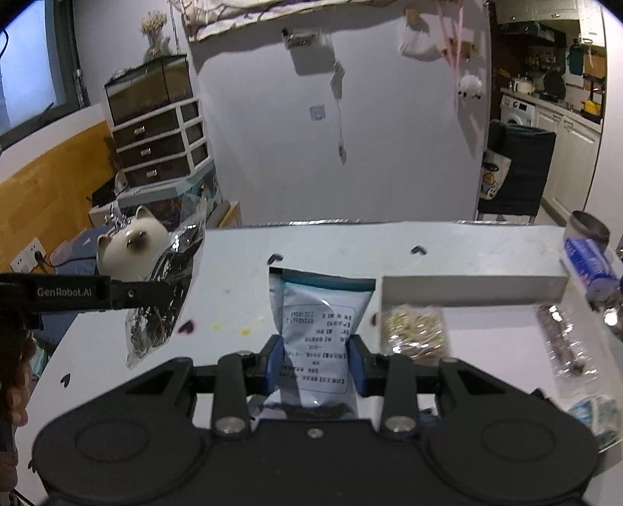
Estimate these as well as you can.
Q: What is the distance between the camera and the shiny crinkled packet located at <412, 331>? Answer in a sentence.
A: The photo places the shiny crinkled packet located at <412, 331> at a depth of 33.3 centimeters.
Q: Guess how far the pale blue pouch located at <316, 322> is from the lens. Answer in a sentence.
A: The camera is separated from the pale blue pouch located at <316, 322> by 14.3 centimeters.
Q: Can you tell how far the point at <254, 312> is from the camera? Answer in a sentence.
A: From the viewpoint of this photo, the point at <254, 312> is 43.3 centimeters away.
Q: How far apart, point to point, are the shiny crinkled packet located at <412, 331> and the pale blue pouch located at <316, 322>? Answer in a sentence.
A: distance from the shiny crinkled packet located at <412, 331> to the pale blue pouch located at <316, 322> is roughly 22.7 centimeters
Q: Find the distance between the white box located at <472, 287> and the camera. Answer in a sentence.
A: From where the picture was taken, the white box located at <472, 287> is about 37.4 centimeters away.
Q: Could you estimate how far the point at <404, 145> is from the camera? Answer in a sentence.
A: The camera sees the point at <404, 145> at a depth of 103.3 centimeters.
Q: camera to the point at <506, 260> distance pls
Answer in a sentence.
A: From where the picture was taken, the point at <506, 260> is about 45.0 centimeters away.
